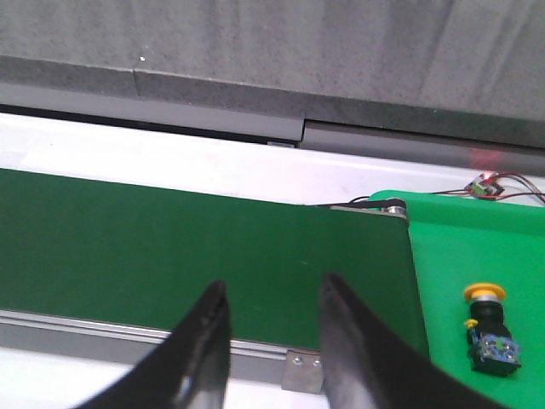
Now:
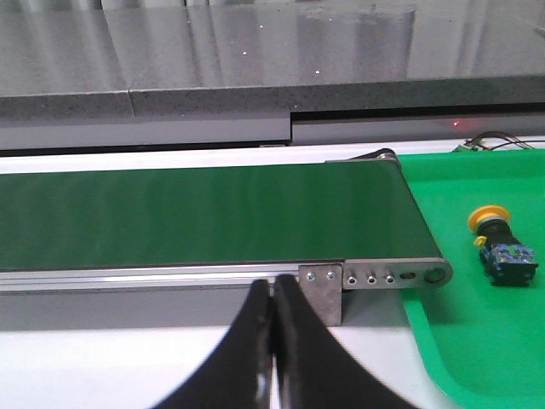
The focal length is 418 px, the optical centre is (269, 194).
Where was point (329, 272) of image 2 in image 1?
[317, 361]
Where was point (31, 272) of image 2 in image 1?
[16, 315]
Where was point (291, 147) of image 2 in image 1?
[300, 151]
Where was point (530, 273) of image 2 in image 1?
[510, 369]
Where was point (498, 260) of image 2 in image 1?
[484, 351]
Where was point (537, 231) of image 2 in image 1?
[529, 307]
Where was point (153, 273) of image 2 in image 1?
[139, 334]
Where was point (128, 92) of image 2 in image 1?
[132, 71]
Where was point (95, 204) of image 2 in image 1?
[87, 229]
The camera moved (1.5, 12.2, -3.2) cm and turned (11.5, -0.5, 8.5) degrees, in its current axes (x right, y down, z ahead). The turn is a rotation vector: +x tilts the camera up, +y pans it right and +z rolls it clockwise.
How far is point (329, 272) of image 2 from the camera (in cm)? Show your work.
Match in image 1: (317, 361)
Lens distortion: small
Without the rotation = (317, 361) rotated by (-11.5, 0.5, -8.5) degrees = (360, 458)
Disparity in y = 458 - 272 = 186 px
Pixels from centre = 458 - 194 = 264 px
Depth = (focal length * move down - pixels from centre * move ahead) / disparity = (418 * 12.2 - 264 * (-3.2)) / 186 = (5099.6 - (-844.8)) / 186 = 5944.4 / 186 = 32.0 cm
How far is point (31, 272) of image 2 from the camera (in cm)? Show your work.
Match in image 1: (16, 315)
Lens distortion: small
Without the rotation = (16, 315) rotated by (-11.5, 0.5, -8.5) degrees = (26, 452)
Disparity in y = 452 - 272 = 180 px
Pixels from centre = 452 - 194 = 258 px
Depth = (focal length * move down - pixels from centre * move ahead) / disparity = (418 * 12.2 - 258 * (-3.2)) / 180 = (5099.6 - (-825.6)) / 180 = 5925.2 / 180 = 32.9 cm
